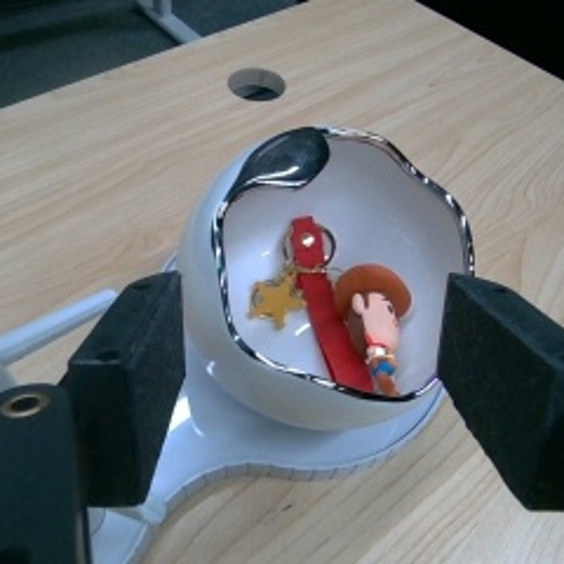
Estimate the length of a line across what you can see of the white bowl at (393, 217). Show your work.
Actual size ≈ 13.5 cm
Edge pixels: (277, 417), (365, 132)
Size in pixels = sqrt((365 - 277)^2 + (417 - 132)^2) = 298 px
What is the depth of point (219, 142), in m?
0.385
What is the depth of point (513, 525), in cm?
24.1
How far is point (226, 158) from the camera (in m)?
0.375
